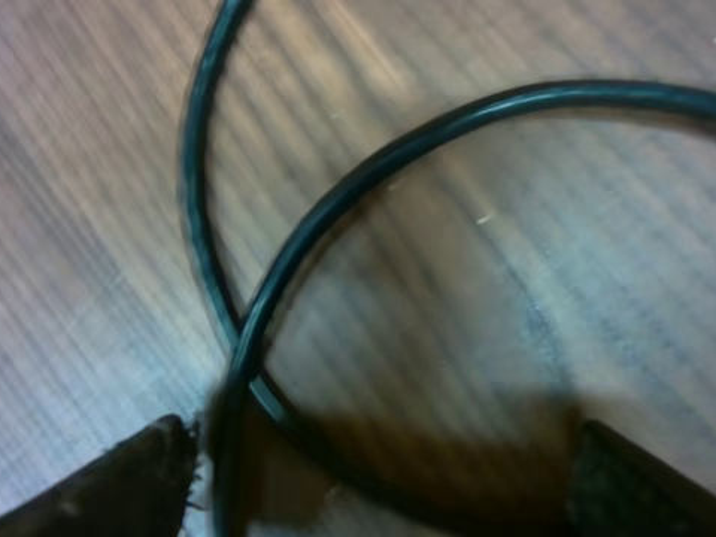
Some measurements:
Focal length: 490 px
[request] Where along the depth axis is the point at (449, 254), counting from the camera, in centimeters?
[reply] Estimated at 9.8 cm.
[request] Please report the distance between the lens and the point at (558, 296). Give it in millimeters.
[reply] 95 mm.
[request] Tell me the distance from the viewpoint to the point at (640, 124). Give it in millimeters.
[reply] The point at (640, 124) sits about 93 mm away.
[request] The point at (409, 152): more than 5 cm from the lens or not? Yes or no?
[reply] yes
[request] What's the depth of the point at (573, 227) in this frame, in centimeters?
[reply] Roughly 9.5 cm from the viewpoint.
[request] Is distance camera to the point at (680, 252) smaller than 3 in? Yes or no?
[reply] no
